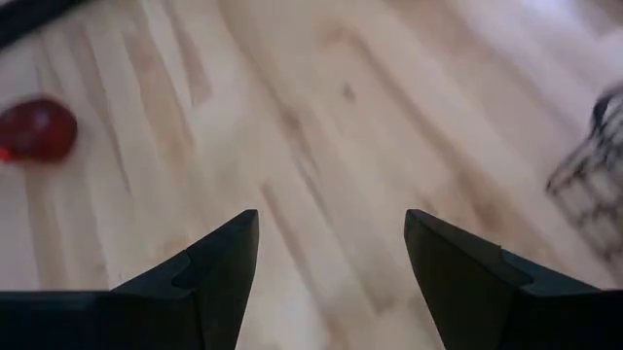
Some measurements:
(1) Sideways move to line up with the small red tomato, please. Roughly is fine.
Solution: Left by 31 centimetres.
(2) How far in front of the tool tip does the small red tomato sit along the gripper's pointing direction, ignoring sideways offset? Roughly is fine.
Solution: 24 centimetres.
